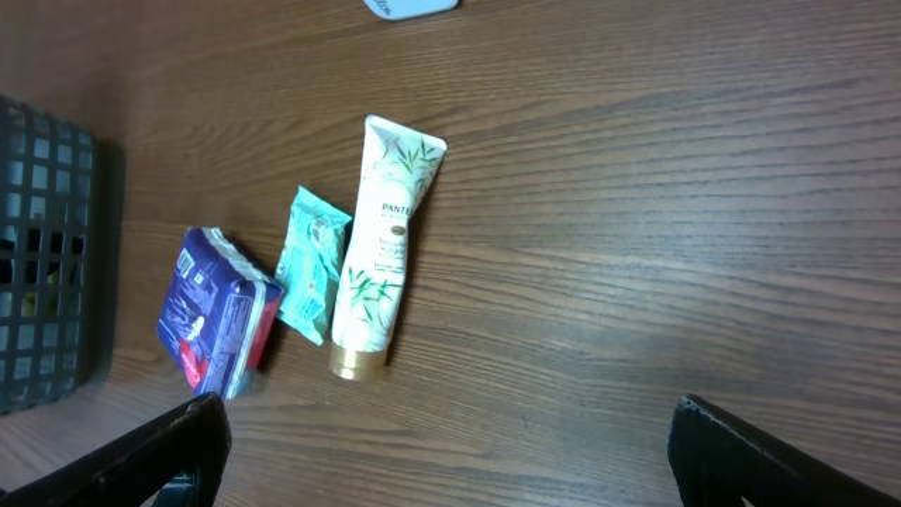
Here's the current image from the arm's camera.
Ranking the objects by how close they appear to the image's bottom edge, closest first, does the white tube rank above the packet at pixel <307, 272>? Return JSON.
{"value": "no"}
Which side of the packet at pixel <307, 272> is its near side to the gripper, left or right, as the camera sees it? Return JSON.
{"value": "right"}
